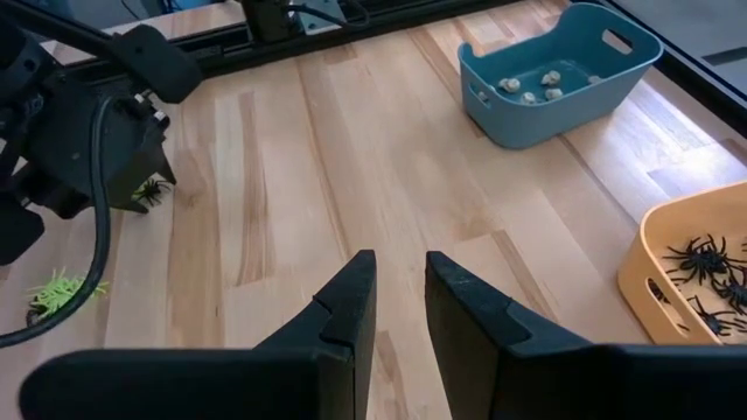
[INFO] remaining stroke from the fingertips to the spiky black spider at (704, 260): 5.0 in
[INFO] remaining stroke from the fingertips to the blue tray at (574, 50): 12.3 in
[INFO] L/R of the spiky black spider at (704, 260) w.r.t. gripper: right
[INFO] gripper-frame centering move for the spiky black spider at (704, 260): 8.4 in to the right, then 2.6 in down
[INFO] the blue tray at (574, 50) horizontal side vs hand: right
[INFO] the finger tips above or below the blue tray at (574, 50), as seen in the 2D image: below
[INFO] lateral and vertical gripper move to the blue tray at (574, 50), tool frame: 7.6 in to the right, then 2.7 in up
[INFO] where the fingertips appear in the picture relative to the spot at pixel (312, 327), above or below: above
